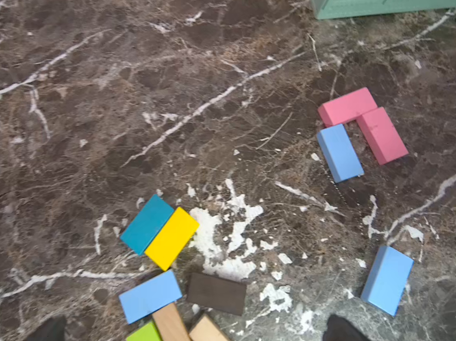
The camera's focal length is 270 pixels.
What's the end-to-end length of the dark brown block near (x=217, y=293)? Around 6.2 cm.
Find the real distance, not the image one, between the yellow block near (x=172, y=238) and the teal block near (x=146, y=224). Around 3.2 cm.
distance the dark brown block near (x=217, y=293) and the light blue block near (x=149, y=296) Around 7.1 cm.
